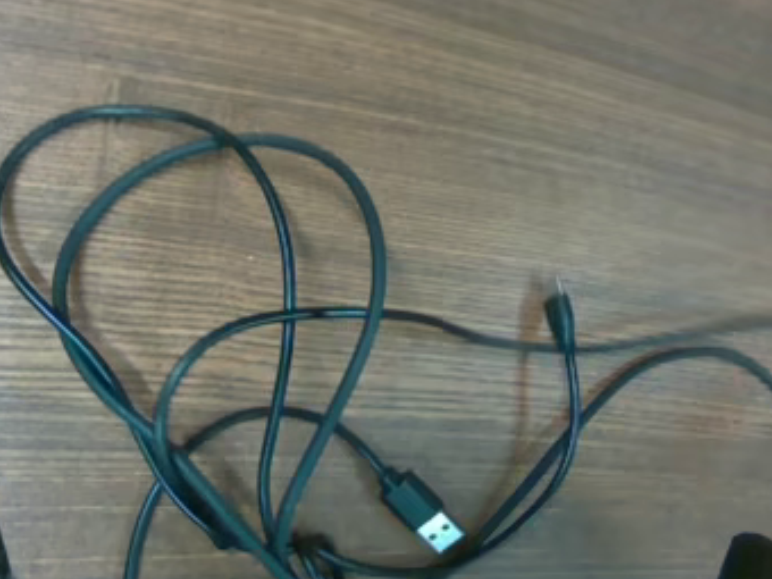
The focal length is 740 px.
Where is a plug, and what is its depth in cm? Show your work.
Pixel: (407, 496)
Endpoints: (387, 475), (456, 544)
Size in the image = sqrt((456 - 387)**2 + (544 - 475)**2) = 98 px
Physical size ~ 3.5 cm
Depth = focal length * physical size / size in the image = 740 * 3.5 / 98 = 26.4 cm
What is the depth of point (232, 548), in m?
0.233
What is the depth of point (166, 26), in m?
0.242
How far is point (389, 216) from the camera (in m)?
0.267
